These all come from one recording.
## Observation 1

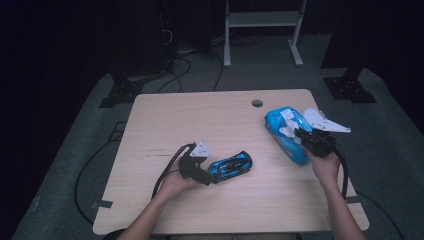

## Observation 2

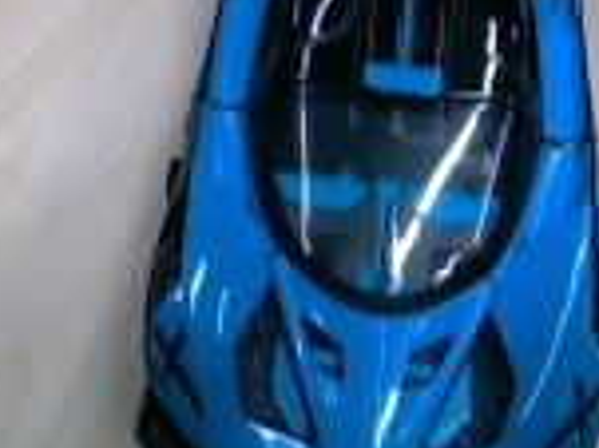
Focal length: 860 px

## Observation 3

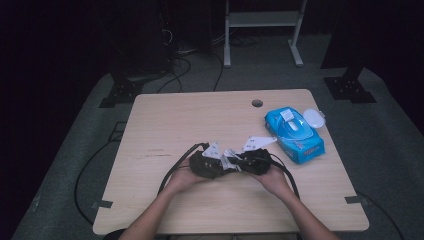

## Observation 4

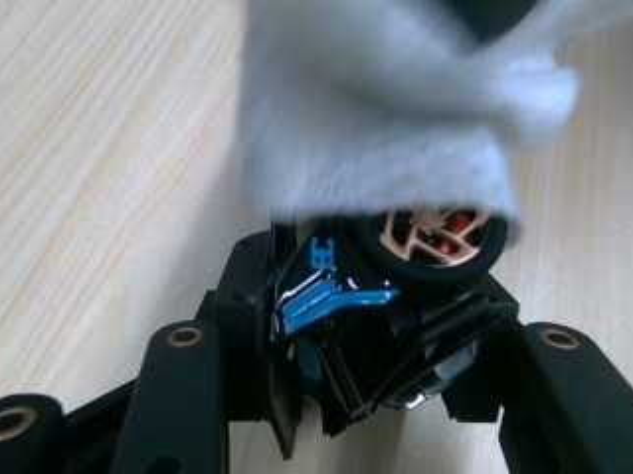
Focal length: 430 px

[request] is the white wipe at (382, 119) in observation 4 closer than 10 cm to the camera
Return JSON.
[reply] {"answer": true}
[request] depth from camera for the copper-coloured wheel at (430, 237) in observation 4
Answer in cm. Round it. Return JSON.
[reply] {"answer_cm": 7}
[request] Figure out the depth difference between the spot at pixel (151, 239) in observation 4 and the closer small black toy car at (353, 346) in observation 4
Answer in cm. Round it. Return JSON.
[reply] {"answer_cm": 6}
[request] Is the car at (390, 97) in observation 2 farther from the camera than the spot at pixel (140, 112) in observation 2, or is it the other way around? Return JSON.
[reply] {"answer": "spot at pixel (140, 112) in observation 2"}
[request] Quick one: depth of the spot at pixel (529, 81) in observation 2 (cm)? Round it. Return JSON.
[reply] {"answer_cm": 14}
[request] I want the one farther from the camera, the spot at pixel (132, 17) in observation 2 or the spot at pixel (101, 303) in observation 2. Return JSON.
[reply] {"answer": "spot at pixel (132, 17) in observation 2"}
